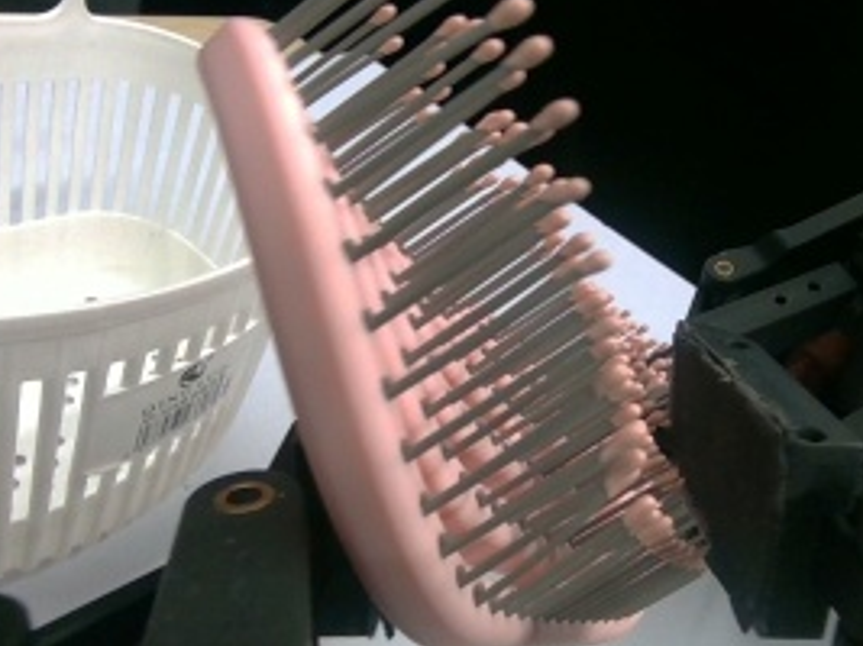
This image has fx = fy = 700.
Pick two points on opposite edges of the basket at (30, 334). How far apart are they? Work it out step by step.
Actual size: about 15.0 cm
Opposite edges: (32, 17), (32, 566)
Size in pixels = 566 - 17 = 549 px
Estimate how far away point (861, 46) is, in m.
1.062
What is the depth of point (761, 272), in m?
0.188
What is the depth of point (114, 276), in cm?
26.5
